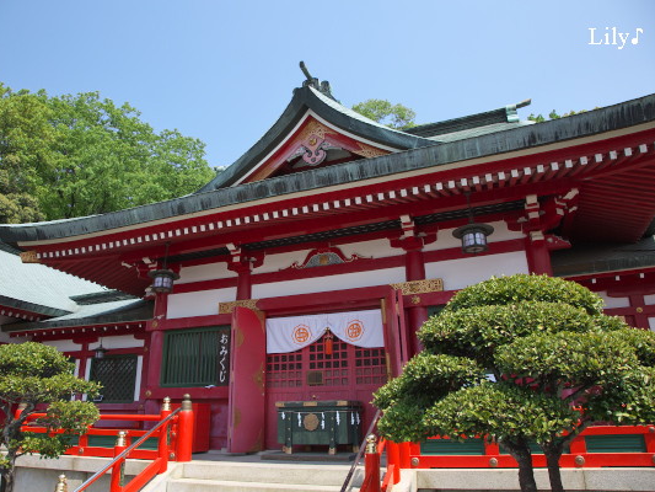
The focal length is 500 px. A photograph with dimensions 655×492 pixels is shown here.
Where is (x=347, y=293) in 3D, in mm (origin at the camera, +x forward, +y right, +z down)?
(9036, 352, 853)

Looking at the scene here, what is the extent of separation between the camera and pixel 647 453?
5848 mm

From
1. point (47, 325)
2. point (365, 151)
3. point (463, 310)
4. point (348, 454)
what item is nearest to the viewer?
point (463, 310)

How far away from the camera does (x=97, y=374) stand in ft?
42.3

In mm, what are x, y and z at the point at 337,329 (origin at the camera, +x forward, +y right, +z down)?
(9250, 179, 1532)

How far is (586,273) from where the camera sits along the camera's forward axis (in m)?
8.39

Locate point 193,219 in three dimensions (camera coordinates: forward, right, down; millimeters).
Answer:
(8979, -2421, -478)

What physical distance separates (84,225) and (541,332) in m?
8.44

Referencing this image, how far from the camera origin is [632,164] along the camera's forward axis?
22.7 feet

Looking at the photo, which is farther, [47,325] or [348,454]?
[47,325]

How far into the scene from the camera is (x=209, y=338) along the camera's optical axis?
10.0 metres

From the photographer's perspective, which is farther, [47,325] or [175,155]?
[175,155]

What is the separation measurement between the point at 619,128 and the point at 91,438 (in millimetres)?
9328

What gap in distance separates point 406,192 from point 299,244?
2.82 meters

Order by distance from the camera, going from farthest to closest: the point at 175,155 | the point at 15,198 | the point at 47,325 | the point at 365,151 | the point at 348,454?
the point at 175,155
the point at 15,198
the point at 47,325
the point at 365,151
the point at 348,454

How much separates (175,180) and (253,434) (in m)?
20.7

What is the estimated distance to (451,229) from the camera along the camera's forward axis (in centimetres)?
886

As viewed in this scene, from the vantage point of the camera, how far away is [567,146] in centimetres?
681

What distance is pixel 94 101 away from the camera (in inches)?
1168

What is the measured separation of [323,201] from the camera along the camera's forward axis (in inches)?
319

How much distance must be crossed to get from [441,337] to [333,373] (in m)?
4.96

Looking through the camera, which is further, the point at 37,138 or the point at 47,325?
the point at 37,138

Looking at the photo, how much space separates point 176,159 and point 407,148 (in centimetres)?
2202
